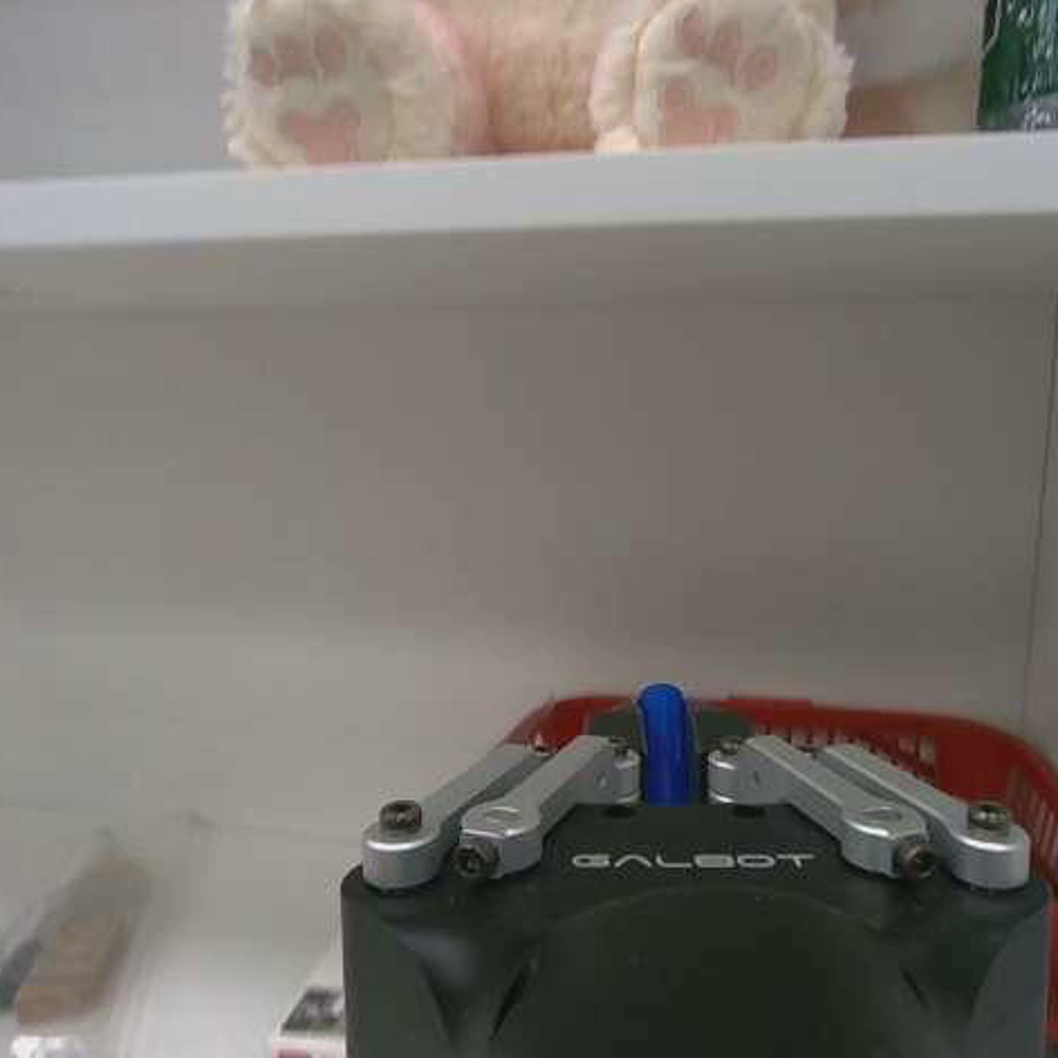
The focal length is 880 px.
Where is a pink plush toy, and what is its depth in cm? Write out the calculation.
Location: (348, 70)
Edges: (229, 73), (848, 73)
Size in the image = 848 - 229 = 619 px
True size ≈ 17.6 cm
Distance = focal length × true size / size in the image = 880 × 17.6 / 619 = 25.0 cm
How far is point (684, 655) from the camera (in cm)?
49.2
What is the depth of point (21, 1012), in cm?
39.5
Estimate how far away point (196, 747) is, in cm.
56.0
